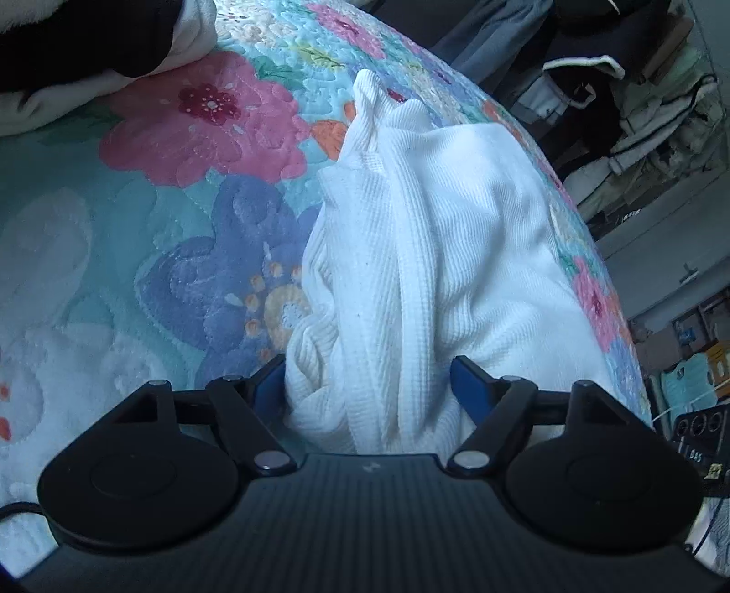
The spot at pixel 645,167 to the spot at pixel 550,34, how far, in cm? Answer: 104.2 centimeters
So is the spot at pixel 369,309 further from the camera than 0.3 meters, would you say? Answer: No.
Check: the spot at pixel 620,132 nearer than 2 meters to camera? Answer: Yes.
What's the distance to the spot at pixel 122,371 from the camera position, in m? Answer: Maybe 0.102 meters.
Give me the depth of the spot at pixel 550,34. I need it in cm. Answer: I'd say 80.5 centimeters.
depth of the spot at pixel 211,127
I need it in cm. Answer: Around 18.1 centimeters.
